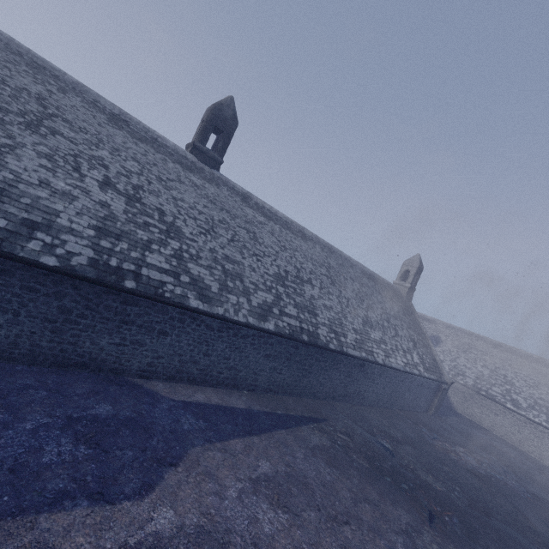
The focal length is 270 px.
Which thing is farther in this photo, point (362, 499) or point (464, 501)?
point (464, 501)

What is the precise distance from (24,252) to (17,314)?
168cm

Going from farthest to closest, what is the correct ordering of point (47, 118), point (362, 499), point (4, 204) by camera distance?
point (47, 118)
point (362, 499)
point (4, 204)

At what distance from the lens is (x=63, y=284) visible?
756cm

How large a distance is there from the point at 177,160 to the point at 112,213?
19.0ft

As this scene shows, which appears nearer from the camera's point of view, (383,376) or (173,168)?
(173,168)

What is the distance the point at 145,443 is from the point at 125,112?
13.5 meters

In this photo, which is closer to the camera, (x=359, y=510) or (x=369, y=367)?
(x=359, y=510)

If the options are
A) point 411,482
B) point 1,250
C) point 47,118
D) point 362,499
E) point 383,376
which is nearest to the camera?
point 1,250

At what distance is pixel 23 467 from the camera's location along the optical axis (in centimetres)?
500

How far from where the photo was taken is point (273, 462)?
26.7ft

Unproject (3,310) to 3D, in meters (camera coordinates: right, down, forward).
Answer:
(-6.94, 0.91, 7.02)

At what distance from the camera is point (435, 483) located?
447 inches

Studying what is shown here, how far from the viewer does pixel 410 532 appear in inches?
309

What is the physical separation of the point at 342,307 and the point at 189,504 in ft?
43.5

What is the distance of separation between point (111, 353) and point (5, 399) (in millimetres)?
2633

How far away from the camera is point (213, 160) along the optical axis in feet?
49.8

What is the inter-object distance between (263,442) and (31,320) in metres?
7.64

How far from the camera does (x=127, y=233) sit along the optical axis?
9.27 m

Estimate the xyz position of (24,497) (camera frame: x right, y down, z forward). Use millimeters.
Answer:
(-4156, 3700, 4562)

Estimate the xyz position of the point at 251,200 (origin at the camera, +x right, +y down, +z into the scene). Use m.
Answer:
(-1.39, -4.52, 16.73)

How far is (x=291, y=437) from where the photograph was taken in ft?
32.5

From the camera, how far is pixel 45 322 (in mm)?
7547
